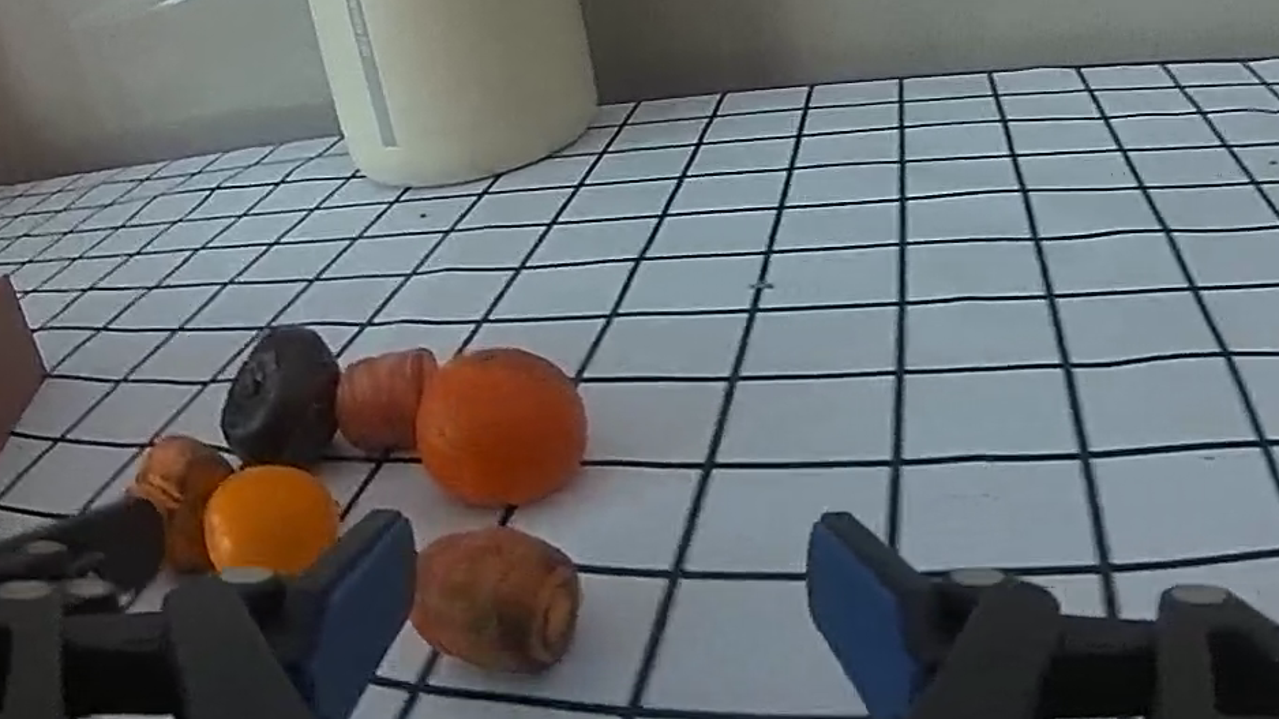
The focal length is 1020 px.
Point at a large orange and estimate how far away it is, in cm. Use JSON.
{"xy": [497, 415], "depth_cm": 24.3}
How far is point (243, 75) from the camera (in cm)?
65.1
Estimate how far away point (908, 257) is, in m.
0.337
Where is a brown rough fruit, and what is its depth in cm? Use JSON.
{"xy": [497, 594], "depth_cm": 19.0}
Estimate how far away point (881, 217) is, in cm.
36.8
